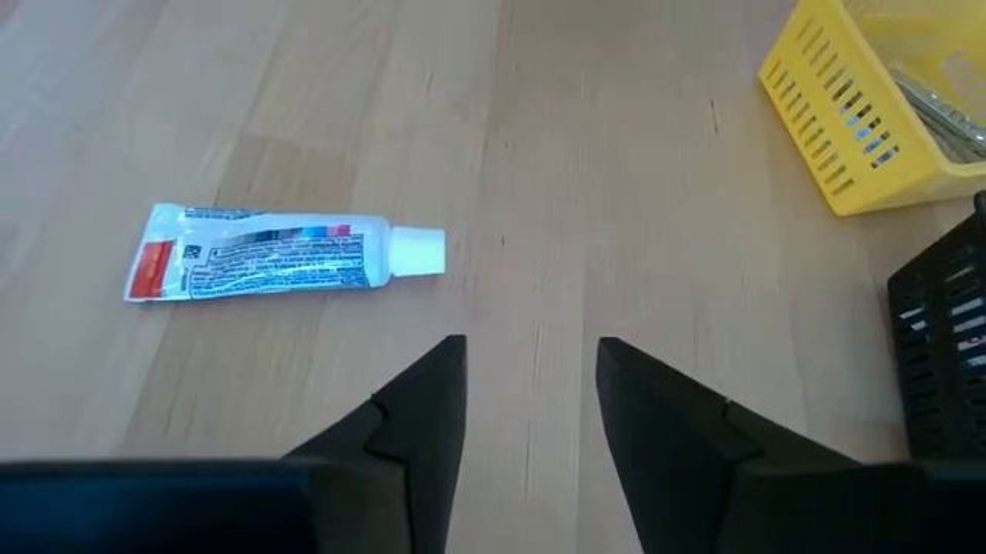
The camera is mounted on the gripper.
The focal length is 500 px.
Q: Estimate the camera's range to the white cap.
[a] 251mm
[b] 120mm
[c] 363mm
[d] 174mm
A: d
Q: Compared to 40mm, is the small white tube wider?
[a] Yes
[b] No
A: b
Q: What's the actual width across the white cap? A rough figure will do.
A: 19mm
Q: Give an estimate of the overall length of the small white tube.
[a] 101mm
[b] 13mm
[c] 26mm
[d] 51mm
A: a
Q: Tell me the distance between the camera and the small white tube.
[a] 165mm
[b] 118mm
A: a
